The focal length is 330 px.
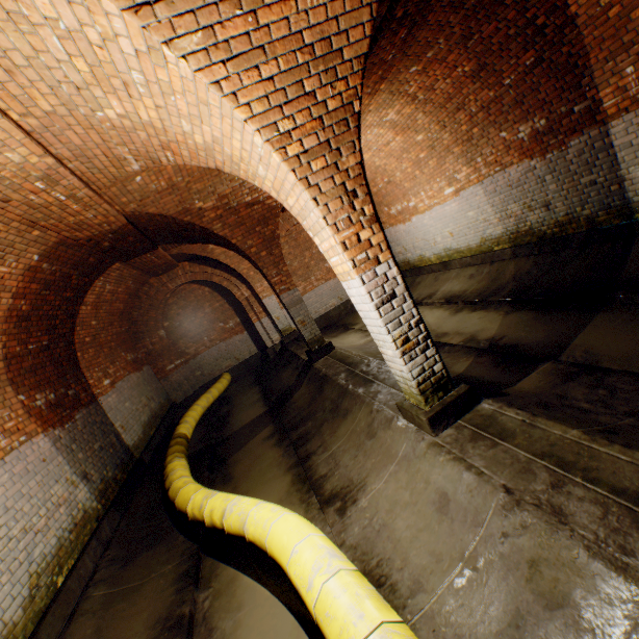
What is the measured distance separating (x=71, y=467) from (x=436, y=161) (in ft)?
31.7

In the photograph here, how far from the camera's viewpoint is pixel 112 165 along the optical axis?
13.1ft

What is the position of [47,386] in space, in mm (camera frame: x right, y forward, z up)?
(-4712, 5790, -1167)

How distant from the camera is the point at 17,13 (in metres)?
1.96

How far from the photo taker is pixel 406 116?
727cm

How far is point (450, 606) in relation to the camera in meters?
2.23

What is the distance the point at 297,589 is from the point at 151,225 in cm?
655

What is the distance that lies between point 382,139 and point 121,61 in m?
7.19

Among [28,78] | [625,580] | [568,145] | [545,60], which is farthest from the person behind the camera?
[568,145]

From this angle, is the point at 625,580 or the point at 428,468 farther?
the point at 428,468

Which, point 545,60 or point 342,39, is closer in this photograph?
point 342,39

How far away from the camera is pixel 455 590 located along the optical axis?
228 cm

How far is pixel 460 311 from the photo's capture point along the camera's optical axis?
25.1 ft

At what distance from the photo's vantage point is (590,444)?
7.96ft

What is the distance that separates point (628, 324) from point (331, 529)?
14.6ft

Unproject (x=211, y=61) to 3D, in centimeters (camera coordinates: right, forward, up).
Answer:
(-73, 227, 174)

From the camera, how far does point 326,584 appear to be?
2.19 metres

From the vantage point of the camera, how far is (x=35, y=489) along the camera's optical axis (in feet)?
14.6

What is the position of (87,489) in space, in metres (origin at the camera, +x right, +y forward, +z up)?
(-3.75, 5.39, -2.76)

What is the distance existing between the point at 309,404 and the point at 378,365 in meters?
1.71

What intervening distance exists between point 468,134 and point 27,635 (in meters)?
10.0

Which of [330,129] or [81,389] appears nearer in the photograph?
[330,129]

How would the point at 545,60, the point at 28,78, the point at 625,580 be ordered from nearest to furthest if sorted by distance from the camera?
the point at 625,580 < the point at 28,78 < the point at 545,60
